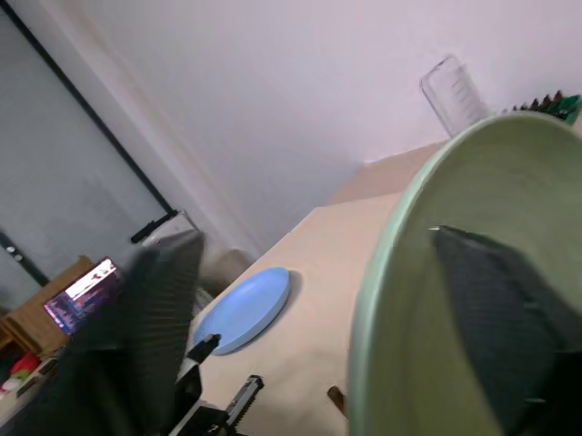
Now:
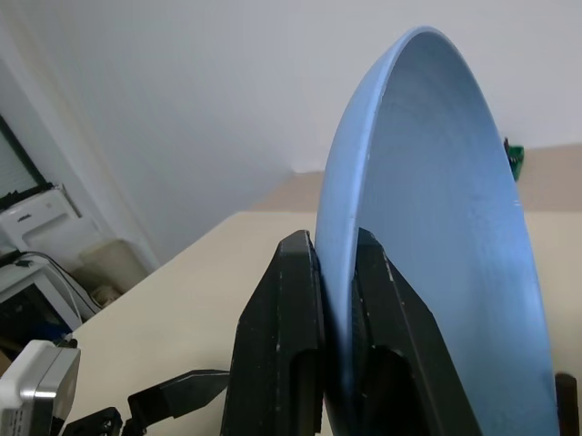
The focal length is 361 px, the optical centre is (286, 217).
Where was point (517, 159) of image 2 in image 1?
[571, 109]
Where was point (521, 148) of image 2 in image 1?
[577, 97]
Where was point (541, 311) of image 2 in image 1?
hidden
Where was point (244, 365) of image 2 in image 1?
on the gripper
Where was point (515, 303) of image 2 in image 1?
hidden
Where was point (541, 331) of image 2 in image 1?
hidden
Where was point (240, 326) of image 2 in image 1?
on the gripper
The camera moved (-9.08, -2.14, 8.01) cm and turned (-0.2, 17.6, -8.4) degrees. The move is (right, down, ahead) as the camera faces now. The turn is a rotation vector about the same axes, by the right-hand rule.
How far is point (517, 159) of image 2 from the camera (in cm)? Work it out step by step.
In image 1: (571, 109)
Lens distortion: small
With the camera's turn undone = (571, 109) rotated by (0.2, -17.6, 8.4) degrees = (433, 154)
Disparity in x = 433 - 517 = -84 px
Pixels from centre = 433 - 286 = 147 px
Depth = (focal length * move right - pixels from centre * move ahead) / disparity = (361 * (-9.08) - 147 * 8.01) / (-84) = (-3277.88 - 1177.47) / (-84) = -4455.35 / (-84) = 53.0 cm
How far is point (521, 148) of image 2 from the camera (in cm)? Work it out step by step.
In image 1: (577, 97)
Lens distortion: small
With the camera's turn undone = (577, 97) rotated by (0.2, -17.6, 8.4) degrees = (438, 145)
Disparity in x = 438 - 521 = -83 px
Pixels from centre = 438 - 286 = 152 px
Depth = (focal length * move right - pixels from centre * move ahead) / disparity = (361 * (-9.08) - 152 * 8.01) / (-83) = (-3277.88 - 1217.52) / (-83) = -4495.4 / (-83) = 54.2 cm
